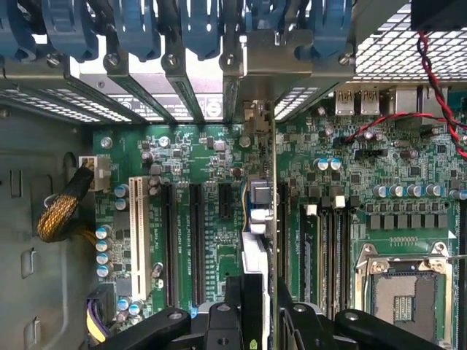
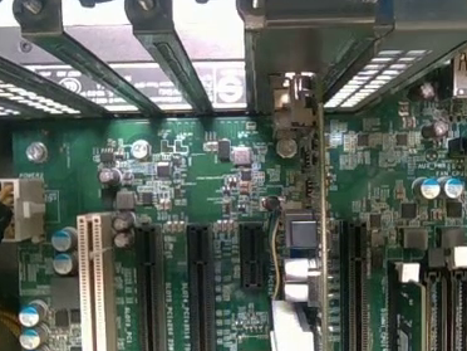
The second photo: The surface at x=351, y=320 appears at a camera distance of 196 mm.
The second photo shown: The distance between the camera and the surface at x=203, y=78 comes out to 202 mm.
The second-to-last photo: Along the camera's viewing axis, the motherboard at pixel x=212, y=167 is 212 mm out.
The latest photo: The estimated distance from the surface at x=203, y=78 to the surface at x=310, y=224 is 88 mm.
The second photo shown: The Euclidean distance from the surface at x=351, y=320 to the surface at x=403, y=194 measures 56 mm.
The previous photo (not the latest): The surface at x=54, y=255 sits 172 mm from the camera.
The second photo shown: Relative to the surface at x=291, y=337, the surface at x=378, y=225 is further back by 66 mm.
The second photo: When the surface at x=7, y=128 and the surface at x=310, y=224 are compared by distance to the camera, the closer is the surface at x=310, y=224.
